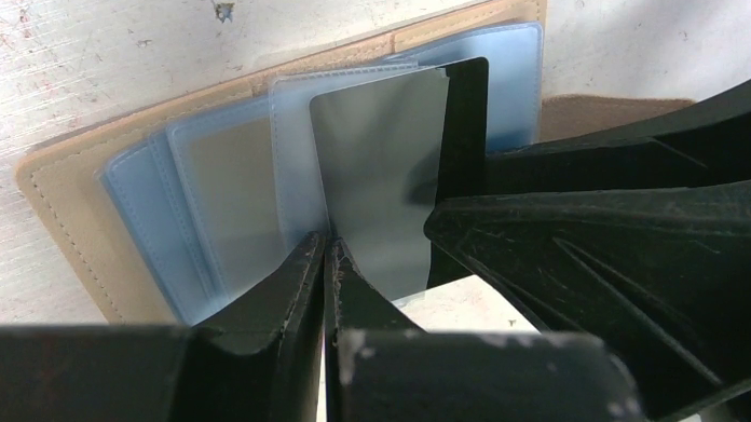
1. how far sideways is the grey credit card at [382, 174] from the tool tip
Right 18 millimeters.
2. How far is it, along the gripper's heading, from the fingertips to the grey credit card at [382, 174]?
Around 16 millimeters.
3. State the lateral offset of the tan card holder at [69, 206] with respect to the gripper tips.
Left 64 millimeters.
